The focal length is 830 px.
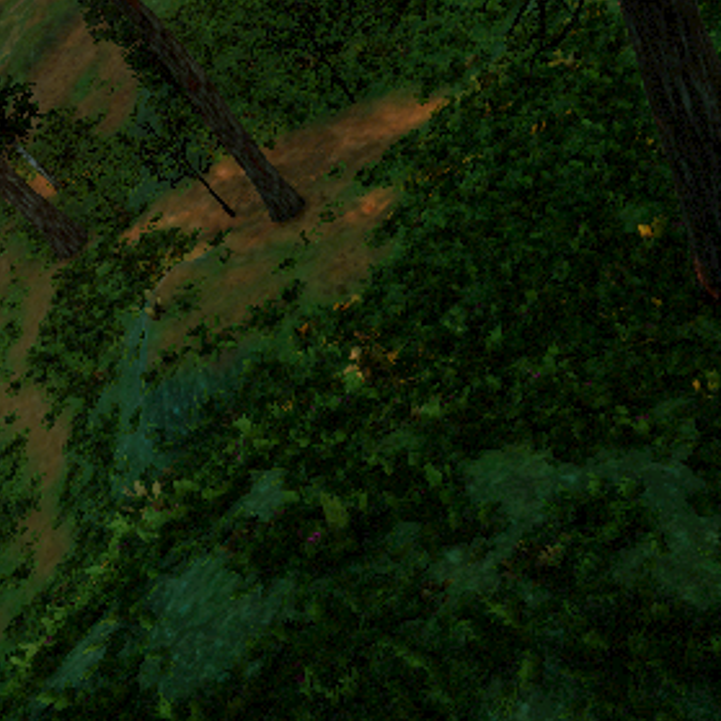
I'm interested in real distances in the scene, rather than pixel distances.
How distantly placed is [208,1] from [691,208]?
27.1 m

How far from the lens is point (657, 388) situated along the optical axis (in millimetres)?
8921

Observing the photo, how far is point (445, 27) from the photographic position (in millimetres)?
21016

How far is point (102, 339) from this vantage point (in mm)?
24084

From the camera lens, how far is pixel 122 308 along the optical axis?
23984 mm

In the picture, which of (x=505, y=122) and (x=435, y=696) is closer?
(x=435, y=696)

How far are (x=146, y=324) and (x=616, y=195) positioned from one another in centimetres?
1144

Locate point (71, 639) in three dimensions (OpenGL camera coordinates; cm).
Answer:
(-301, -291, -920)

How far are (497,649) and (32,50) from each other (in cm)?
4170

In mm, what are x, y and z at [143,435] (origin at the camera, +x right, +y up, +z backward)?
(-4544, -1546, -18199)

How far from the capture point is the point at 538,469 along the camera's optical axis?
7.83m

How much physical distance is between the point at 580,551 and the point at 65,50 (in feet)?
130

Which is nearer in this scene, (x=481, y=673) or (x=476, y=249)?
(x=481, y=673)

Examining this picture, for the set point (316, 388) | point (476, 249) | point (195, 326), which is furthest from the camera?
point (195, 326)

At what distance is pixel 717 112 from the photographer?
8350 mm

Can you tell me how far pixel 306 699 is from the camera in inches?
247

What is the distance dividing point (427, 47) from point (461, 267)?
934cm

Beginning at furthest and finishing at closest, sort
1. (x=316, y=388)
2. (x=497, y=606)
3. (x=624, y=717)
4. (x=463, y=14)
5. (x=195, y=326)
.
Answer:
(x=463, y=14), (x=195, y=326), (x=316, y=388), (x=497, y=606), (x=624, y=717)

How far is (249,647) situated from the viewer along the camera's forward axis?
275 inches

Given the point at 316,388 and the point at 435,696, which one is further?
the point at 316,388

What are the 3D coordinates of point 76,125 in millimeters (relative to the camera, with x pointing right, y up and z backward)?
(-11379, 9611, -34114)

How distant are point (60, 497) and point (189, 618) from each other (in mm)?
14763

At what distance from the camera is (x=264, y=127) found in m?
24.5
